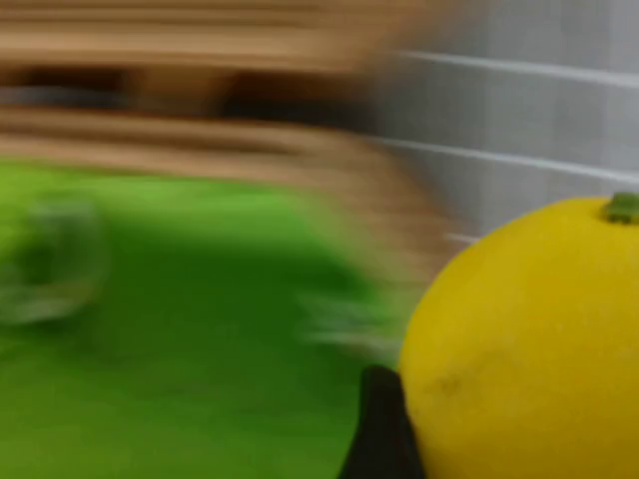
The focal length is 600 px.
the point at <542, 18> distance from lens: 10.3 inches.
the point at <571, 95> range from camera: 10.4 inches.
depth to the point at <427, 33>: 10.8 inches.
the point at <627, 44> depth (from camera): 10.1 inches.
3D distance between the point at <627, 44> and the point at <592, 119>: 1.3 inches.
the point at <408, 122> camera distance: 11.0 inches.
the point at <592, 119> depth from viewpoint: 10.4 inches.
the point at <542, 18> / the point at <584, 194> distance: 3.1 inches.
